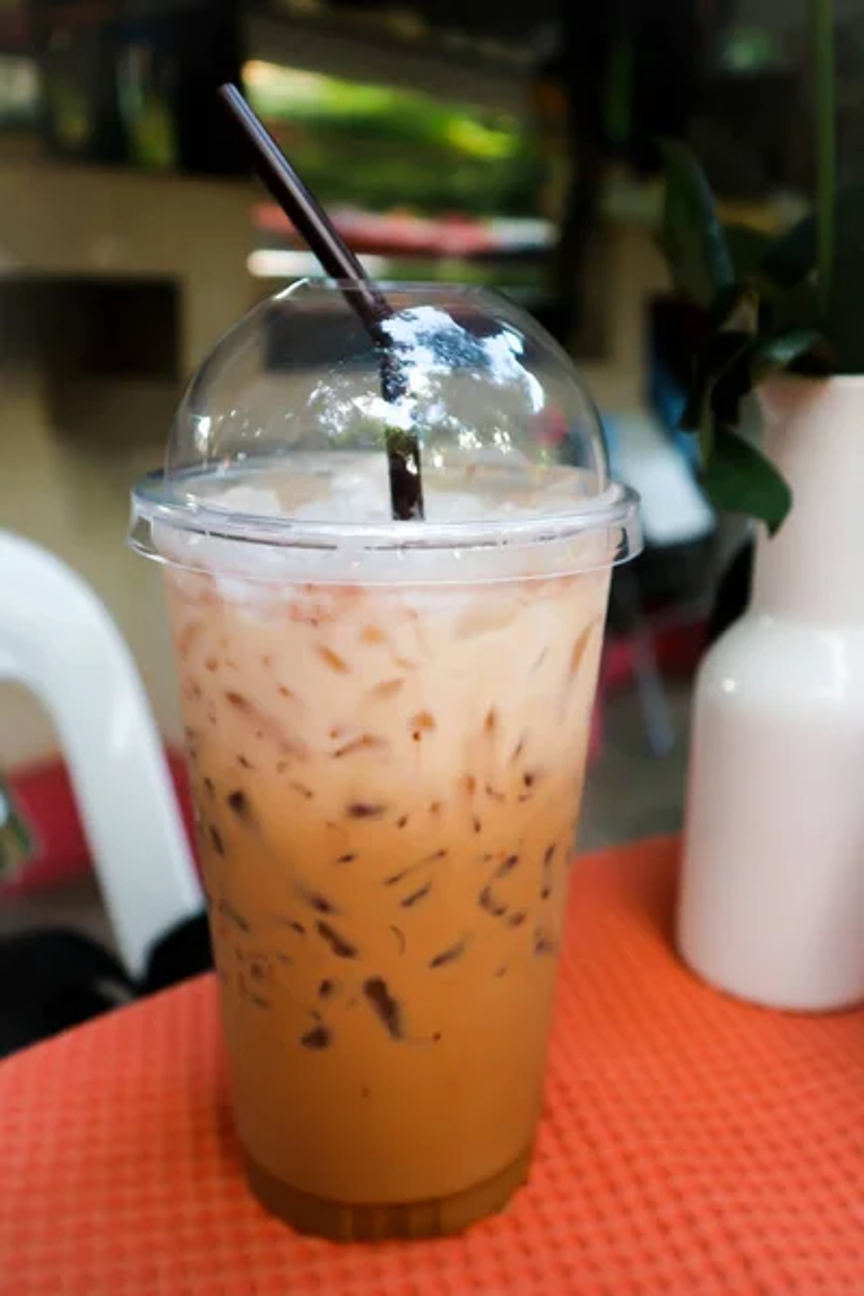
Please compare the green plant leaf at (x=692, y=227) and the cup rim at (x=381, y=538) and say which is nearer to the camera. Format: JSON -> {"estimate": "cup rim"}
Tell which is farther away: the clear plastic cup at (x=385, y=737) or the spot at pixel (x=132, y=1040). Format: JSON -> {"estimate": "spot at pixel (x=132, y=1040)"}
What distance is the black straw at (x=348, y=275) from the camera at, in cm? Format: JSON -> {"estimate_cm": 36.6}
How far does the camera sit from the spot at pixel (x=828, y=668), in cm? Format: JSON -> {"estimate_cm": 42.7}
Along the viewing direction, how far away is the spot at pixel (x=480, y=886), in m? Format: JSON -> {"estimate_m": 0.354}
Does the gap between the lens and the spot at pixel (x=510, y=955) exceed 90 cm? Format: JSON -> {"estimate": false}
